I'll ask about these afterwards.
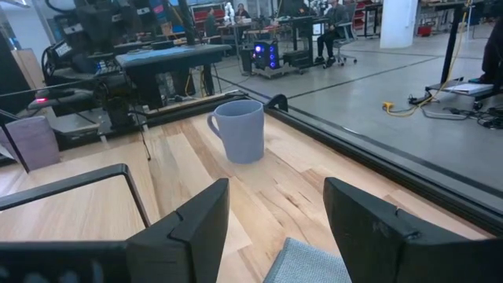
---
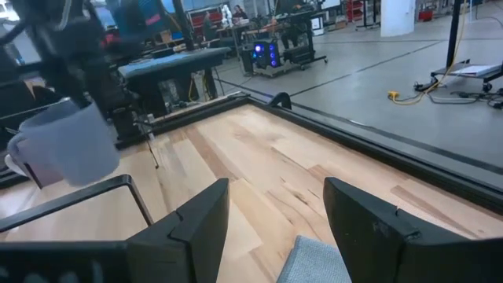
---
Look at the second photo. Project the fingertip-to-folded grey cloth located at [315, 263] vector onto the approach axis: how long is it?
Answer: about 95 millimetres
